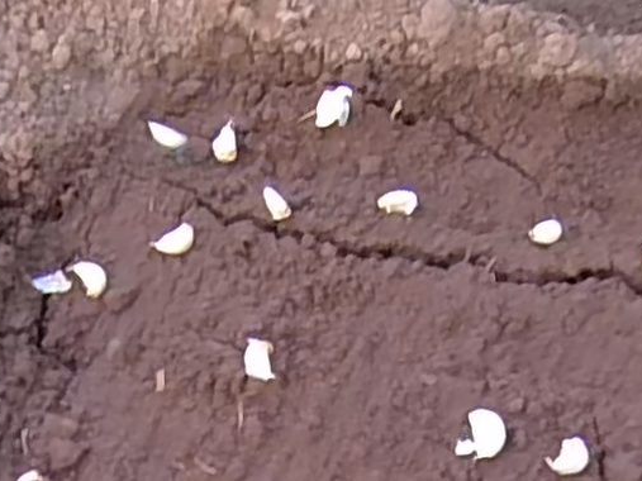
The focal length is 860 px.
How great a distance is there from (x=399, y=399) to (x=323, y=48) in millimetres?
382

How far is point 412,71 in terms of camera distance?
841 mm

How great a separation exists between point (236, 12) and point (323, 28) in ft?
0.292

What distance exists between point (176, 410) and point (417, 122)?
380 millimetres

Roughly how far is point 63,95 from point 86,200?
115 mm

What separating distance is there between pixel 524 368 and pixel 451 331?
63mm

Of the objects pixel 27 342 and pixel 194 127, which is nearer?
pixel 27 342

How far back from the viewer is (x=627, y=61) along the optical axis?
2.887 feet

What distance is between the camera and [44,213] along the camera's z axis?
70.0 cm

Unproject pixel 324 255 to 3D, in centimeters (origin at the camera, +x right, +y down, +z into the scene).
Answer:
(0.3, 1.2, 71.6)

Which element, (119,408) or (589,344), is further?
(589,344)

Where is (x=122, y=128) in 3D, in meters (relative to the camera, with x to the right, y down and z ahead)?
(-0.182, -0.103, 0.781)

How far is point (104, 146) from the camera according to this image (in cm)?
76.3

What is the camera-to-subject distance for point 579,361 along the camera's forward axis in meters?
0.680

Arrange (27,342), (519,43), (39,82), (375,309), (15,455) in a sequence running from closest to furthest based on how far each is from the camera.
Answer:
1. (15,455)
2. (27,342)
3. (375,309)
4. (39,82)
5. (519,43)

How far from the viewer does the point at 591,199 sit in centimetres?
80.9

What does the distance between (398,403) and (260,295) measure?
142 millimetres

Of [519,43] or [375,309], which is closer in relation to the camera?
[375,309]

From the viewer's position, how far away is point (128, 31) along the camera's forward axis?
84.1cm

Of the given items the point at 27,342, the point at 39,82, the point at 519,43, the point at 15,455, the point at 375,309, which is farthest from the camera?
the point at 519,43

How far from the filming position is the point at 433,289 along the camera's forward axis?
2.330 feet

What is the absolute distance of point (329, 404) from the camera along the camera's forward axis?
0.622 m

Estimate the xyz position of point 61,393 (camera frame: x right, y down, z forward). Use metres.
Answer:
(-0.182, 0.107, 0.598)
